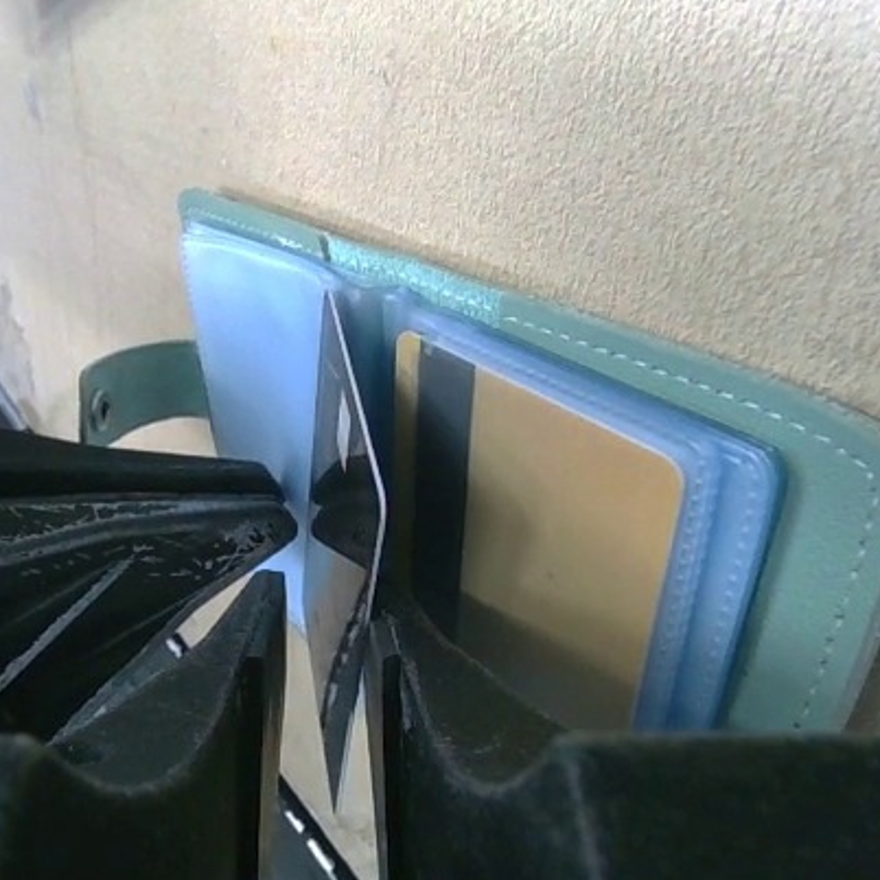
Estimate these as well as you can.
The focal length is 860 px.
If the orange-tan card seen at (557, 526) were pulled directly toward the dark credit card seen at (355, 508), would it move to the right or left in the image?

left

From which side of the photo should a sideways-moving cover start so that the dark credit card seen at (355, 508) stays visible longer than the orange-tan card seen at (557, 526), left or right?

right

